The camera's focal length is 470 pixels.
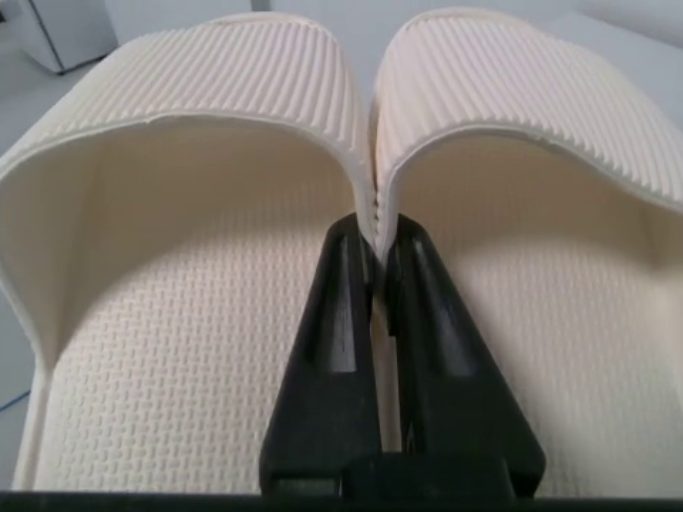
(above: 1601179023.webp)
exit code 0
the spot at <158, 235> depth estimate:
0.21 m.
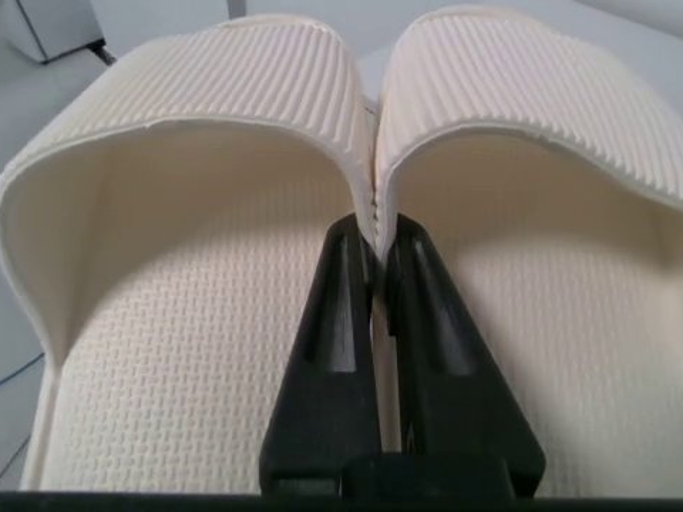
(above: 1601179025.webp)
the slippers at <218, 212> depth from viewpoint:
0.22 m.
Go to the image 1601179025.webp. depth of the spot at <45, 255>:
0.18 m.
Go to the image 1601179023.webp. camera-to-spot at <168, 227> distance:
0.21 m.
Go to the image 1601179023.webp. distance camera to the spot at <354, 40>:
0.72 m.
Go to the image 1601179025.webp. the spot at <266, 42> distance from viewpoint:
0.20 m.
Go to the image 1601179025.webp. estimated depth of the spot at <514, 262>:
0.21 m.
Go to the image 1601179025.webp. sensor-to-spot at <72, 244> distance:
0.20 m.
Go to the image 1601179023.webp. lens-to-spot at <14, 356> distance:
1.14 m.
